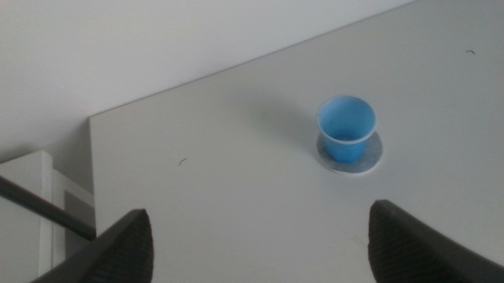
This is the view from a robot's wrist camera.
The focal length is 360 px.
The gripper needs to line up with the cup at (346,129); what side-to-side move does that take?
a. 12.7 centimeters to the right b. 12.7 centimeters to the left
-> a.
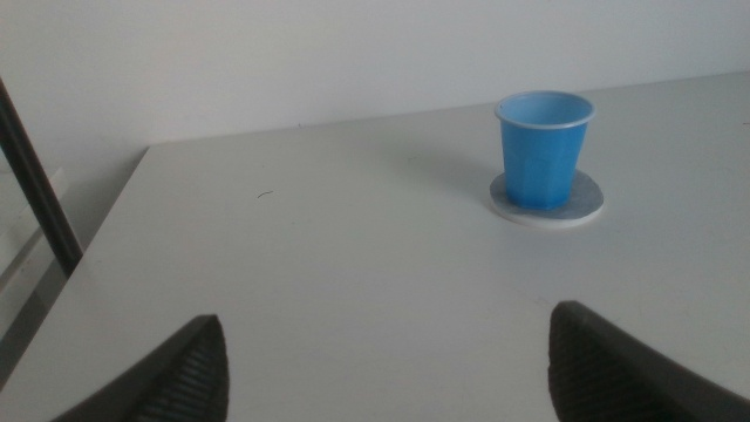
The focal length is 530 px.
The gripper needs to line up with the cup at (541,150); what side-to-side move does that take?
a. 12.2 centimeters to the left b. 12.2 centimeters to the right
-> b.
